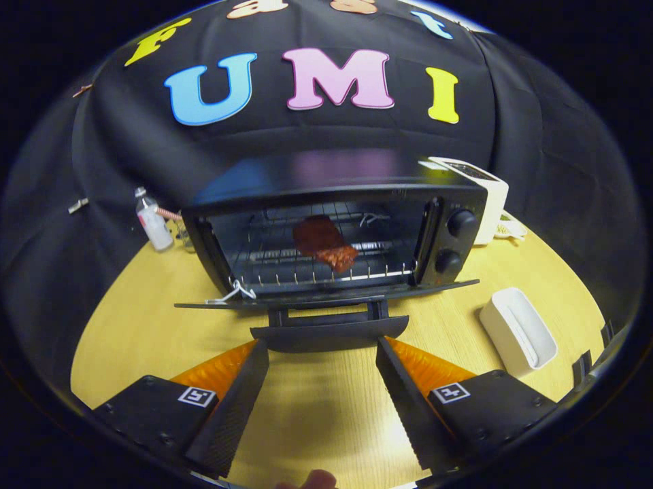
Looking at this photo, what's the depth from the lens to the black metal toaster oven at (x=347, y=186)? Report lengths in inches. 7.5 inches.
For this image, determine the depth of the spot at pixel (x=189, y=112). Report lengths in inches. 18.8 inches.
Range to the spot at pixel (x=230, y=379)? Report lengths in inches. 3.2 inches.
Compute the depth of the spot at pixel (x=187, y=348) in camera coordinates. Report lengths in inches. 9.0 inches.
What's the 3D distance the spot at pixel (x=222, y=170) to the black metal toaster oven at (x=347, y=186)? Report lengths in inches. 23.5 inches.
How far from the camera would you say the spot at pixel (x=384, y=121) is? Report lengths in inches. 24.4 inches.
